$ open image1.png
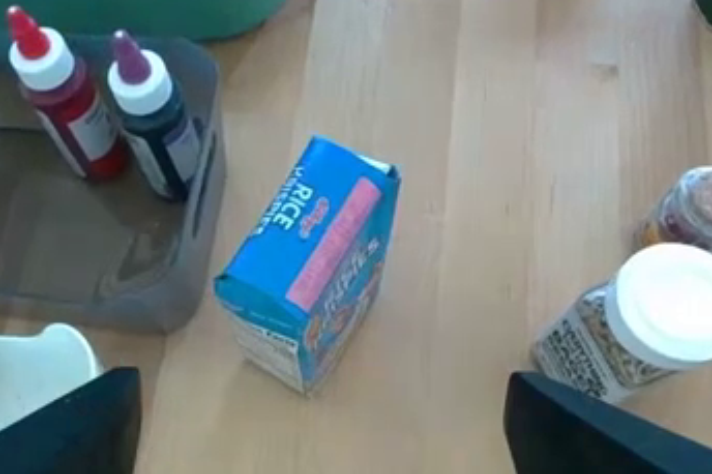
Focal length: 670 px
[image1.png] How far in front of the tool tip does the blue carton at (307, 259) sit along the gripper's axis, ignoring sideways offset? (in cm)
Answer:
Approximately 12.9 cm
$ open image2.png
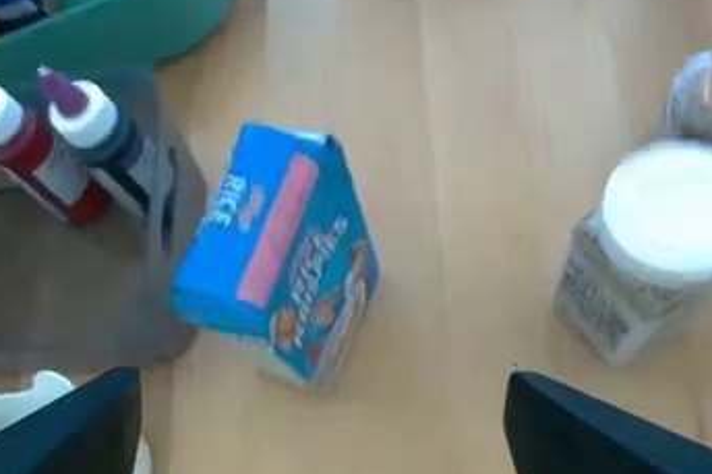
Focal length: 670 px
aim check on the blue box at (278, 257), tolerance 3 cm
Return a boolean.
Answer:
True
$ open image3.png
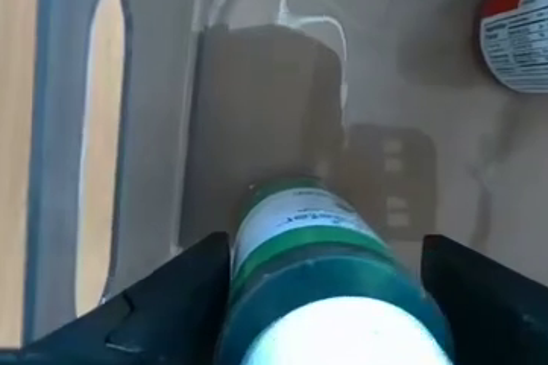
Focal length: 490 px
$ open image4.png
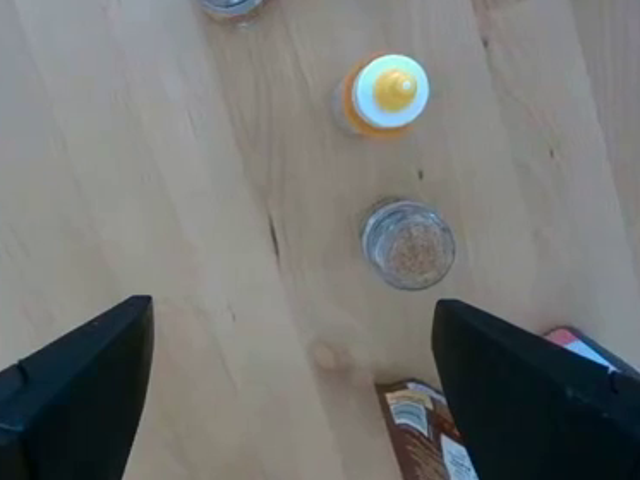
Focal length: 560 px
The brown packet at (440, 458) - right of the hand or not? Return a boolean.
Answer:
True
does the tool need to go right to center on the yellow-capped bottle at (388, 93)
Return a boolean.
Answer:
True
